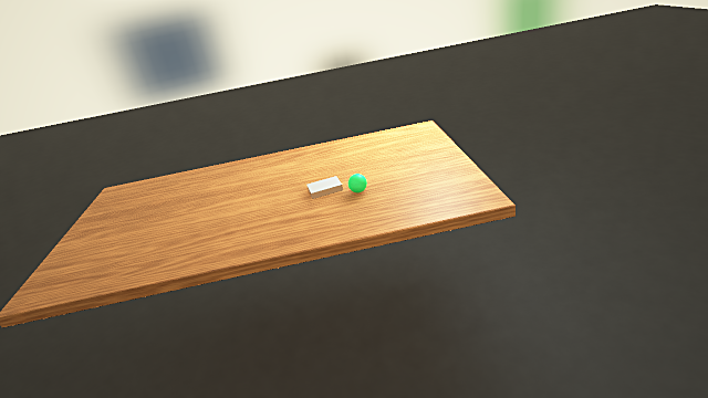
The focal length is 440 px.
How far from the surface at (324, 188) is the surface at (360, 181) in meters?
0.100 metres
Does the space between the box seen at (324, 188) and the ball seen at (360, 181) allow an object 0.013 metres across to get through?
yep
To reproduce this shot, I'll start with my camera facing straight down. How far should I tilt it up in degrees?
62°
